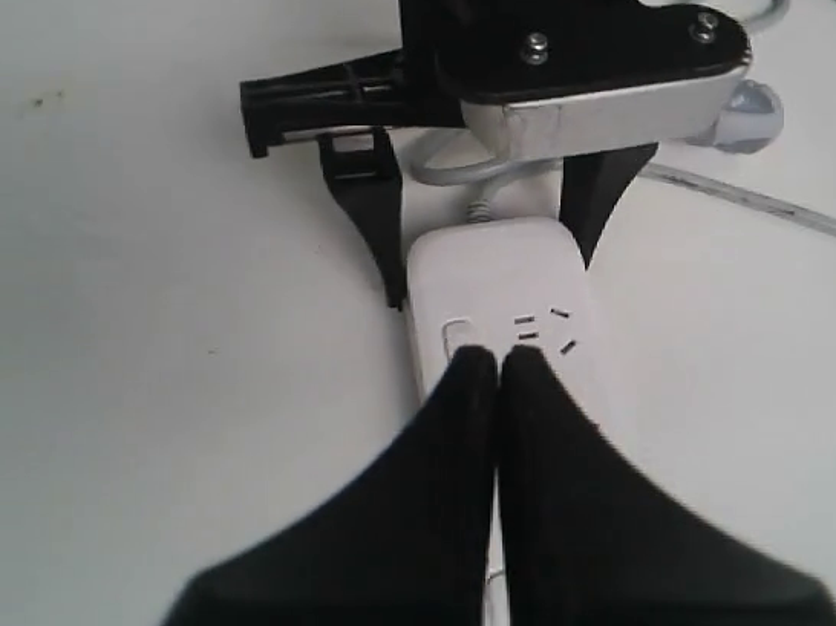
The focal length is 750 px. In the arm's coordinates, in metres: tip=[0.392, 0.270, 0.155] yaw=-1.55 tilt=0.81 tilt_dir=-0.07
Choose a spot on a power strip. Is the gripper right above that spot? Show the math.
Power strip: pixel (513, 276)
Spot straight below the gripper: (434, 528)
Error right in the picture ~ 0.027 m
Error up in the picture ~ 0.092 m
Picture right, in the arm's axes = (cos(yaw), sin(yaw)) = (cos(-1.55), sin(-1.55)) = (0.021, -1.000)
Picture up, in the arm's axes = (-sin(yaw), cos(yaw)) = (1.000, 0.021)
Move = error right * picture right + error up * picture up = 0.027 * (0.021, -1.000) + 0.092 * (1.000, 0.021) = (0.093, -0.025) m
Goal = tip + move = (0.392, 0.270) + (0.093, -0.025) = (0.485, 0.245) m
Length of the move = sqrt(0.093**2 + (-0.025)**2) = 0.096 m
Lined up (within 0.02 m)? 0.096 >= 0.02, so no
